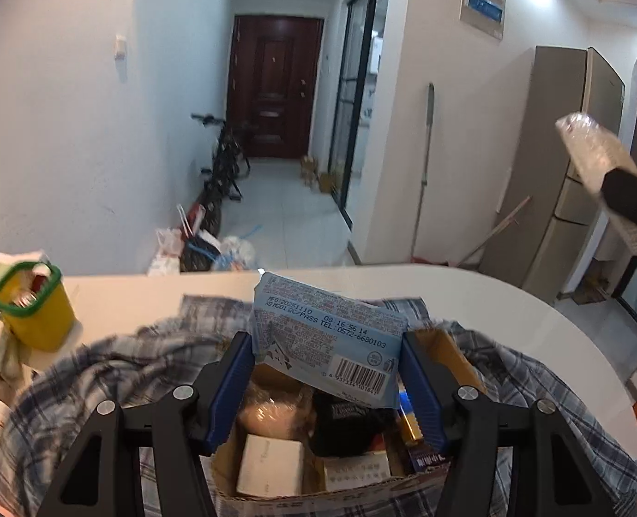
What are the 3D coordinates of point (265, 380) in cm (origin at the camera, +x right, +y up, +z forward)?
(-4.9, -11.2, 24.1)

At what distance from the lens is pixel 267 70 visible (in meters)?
3.156

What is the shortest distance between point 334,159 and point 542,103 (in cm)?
206.8

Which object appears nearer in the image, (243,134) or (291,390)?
(291,390)

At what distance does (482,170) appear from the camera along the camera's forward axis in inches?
58.63

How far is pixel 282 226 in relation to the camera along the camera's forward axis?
2.235m

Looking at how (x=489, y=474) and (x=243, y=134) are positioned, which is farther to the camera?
(x=243, y=134)

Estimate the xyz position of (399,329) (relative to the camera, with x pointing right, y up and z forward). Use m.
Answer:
(0.033, -0.028, 0.108)

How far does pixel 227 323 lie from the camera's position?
35.1 cm

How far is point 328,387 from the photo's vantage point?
0.349ft

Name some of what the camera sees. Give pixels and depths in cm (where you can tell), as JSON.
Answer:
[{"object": "napkin pack", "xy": [591, 150]}, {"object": "black pouch", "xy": [348, 418], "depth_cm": 19.8}, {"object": "plaid cloth", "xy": [95, 381], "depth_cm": 21.1}, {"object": "open cardboard box", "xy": [326, 489]}, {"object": "light blue tissue pack", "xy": [326, 335], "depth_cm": 10.9}, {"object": "white round table", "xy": [533, 330], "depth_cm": 39.4}]

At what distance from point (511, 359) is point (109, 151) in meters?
1.343

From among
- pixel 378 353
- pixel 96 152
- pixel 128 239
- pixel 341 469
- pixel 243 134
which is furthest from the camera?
pixel 243 134

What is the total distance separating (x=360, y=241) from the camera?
1783mm

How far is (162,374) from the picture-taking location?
259mm

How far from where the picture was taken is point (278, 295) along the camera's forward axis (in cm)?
11.8

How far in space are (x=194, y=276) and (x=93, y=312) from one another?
184 mm

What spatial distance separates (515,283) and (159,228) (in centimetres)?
225.1
